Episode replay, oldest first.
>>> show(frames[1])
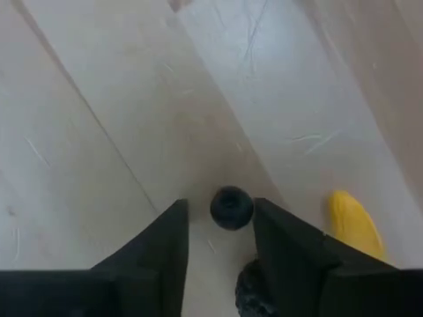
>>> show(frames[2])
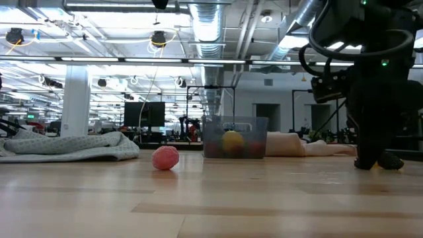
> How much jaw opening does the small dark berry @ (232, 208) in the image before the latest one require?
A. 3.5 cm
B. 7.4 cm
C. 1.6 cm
C.
